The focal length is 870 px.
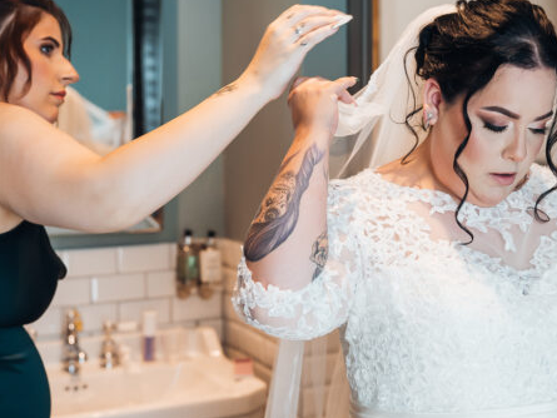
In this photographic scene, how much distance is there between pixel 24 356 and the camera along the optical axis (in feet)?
5.44

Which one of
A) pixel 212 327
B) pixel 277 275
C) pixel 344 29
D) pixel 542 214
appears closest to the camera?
pixel 277 275

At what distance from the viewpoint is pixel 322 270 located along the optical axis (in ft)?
4.22

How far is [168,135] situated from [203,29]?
1766 millimetres

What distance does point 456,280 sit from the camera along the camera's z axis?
1.32 m

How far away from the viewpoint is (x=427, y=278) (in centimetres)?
131

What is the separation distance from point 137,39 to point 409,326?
1.81 metres

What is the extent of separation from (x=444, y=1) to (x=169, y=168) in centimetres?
224

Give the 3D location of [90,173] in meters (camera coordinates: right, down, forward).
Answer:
(-0.27, -0.05, 1.27)

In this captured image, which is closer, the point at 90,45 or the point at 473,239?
the point at 473,239

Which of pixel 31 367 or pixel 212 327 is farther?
pixel 212 327

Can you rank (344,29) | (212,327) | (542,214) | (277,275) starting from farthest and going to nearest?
(212,327) > (344,29) > (542,214) > (277,275)

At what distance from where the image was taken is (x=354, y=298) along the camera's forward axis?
1331mm

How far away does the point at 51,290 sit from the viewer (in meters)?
1.71

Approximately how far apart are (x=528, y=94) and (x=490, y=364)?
1.39 ft

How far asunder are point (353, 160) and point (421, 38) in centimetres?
31

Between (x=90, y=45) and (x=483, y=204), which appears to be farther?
(x=90, y=45)

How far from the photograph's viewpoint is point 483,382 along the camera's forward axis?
51.6 inches

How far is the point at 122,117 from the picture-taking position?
9.29 feet

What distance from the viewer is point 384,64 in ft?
5.21

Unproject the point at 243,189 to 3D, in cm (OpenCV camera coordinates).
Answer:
(-11, -6, 281)

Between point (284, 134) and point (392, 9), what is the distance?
1.12m

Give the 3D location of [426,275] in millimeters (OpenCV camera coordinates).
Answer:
(225, 102, 1316)
